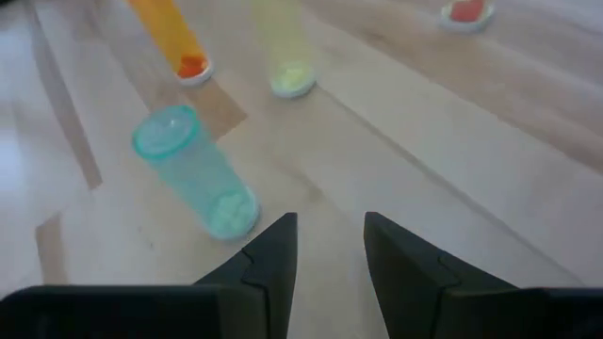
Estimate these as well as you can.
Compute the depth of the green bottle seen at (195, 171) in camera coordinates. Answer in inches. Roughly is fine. 4 in.
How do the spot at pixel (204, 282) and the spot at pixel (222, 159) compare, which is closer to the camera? The spot at pixel (204, 282).
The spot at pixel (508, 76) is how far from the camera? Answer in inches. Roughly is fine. 6 in.
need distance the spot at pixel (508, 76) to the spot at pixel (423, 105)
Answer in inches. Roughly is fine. 2 in.
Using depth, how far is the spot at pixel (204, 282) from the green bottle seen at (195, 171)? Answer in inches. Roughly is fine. 2 in.
